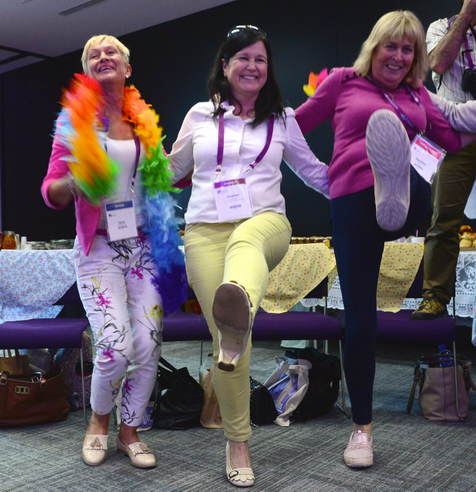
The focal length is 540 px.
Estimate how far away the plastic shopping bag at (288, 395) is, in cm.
275.4
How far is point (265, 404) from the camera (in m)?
2.645
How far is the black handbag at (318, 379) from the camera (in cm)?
276.6
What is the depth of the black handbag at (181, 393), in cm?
264.6
